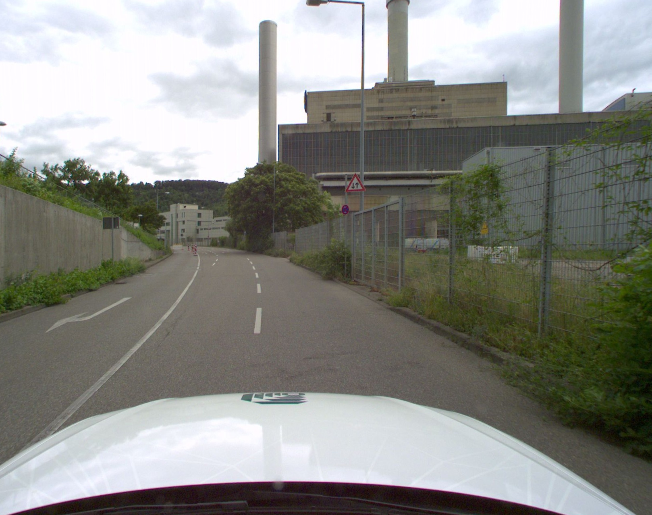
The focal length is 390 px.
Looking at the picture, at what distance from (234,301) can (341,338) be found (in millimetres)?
4812

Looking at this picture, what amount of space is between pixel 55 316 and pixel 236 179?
4208cm

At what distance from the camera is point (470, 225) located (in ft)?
23.6

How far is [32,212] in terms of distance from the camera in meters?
11.6

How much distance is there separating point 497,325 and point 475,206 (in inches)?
78.5

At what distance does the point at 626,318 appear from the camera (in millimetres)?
4144

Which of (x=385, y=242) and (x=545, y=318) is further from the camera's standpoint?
(x=385, y=242)

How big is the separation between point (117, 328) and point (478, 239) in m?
6.74

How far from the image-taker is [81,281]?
13.0 meters

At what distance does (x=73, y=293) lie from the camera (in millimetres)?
11503

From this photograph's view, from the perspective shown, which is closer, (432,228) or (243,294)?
(432,228)

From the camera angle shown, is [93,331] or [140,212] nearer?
[93,331]

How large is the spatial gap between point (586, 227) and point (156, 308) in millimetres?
8439

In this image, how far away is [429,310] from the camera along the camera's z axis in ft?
25.9

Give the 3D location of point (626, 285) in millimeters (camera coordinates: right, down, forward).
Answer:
(2304, 203, 3466)

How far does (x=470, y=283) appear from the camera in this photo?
7.32 meters

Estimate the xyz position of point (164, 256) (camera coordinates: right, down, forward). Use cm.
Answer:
(-1733, -9, 3945)

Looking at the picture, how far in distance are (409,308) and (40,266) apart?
1213 centimetres

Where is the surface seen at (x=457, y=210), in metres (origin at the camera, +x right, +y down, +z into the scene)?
(2.15, -0.80, 6.97)

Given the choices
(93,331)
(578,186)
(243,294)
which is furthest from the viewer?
(243,294)

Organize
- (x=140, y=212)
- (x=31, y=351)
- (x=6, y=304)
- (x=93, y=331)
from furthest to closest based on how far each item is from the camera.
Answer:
(x=140, y=212), (x=6, y=304), (x=93, y=331), (x=31, y=351)

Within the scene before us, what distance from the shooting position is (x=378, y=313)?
907 centimetres

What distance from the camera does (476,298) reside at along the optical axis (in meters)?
7.15
